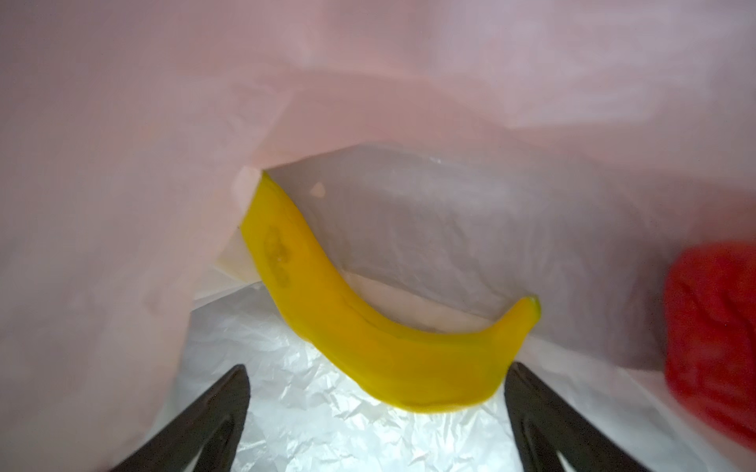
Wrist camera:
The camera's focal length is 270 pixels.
- pointing line of jaws within 0.5 inches of the banana
Reply YES or NO.
- NO
- What distance is the banana from the camera at? A rough figure will do. Say it as you would aloud.
- five inches
